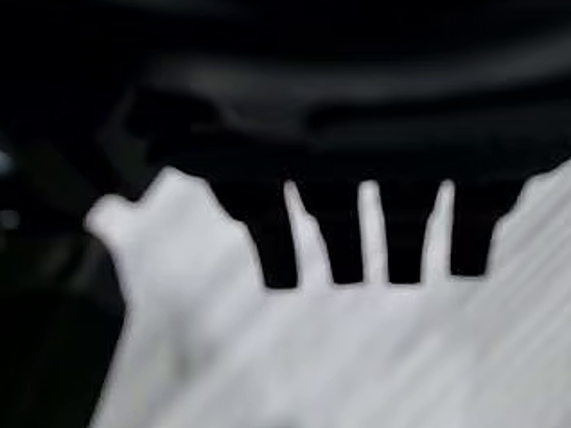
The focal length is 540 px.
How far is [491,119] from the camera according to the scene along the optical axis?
2.59 inches

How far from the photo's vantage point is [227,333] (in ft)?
2.35

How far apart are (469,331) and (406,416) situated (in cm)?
12.0

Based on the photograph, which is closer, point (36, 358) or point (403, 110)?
point (403, 110)

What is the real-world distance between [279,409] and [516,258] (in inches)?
13.98

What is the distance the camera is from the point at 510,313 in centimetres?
63.3

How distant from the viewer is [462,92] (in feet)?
0.20

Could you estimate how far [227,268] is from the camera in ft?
2.46

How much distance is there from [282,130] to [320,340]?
2.003 feet

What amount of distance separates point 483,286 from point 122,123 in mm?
657

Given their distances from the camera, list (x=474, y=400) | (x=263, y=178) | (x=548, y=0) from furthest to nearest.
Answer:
(x=474, y=400) > (x=263, y=178) > (x=548, y=0)

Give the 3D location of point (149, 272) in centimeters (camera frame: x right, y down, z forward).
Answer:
(-18.4, 8.4, 79.7)

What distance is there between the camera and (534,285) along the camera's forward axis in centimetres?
63.3

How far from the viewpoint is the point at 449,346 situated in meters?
0.58

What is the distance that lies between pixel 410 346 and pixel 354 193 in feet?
1.71

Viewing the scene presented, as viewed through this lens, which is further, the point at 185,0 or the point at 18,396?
the point at 18,396

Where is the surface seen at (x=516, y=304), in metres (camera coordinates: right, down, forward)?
(0.287, 0.111, 0.634)

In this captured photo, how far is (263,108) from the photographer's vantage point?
6.8 centimetres

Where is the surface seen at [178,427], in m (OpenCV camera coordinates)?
(-0.136, 0.271, 0.694)

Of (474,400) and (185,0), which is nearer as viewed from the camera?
(185,0)

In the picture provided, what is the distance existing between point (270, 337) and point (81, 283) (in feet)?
2.07

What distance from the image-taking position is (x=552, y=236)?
646 millimetres

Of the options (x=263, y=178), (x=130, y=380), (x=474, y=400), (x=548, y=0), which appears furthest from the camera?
(x=130, y=380)
